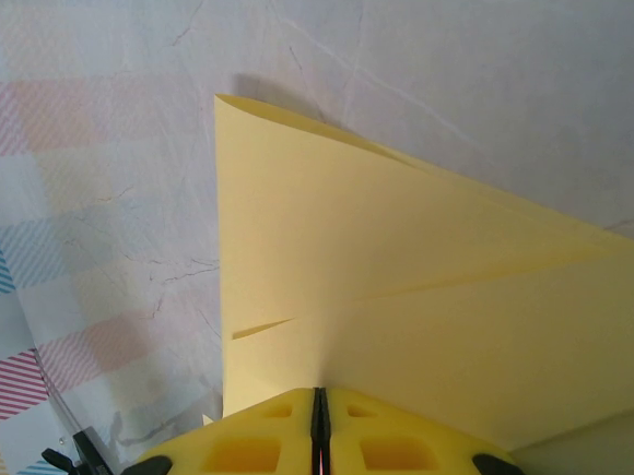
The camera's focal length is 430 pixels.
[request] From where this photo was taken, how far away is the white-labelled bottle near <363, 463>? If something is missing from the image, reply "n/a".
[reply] n/a
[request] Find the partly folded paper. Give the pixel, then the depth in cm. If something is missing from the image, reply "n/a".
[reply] <408, 281>, 6.7 cm
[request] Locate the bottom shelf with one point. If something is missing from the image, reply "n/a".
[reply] n/a
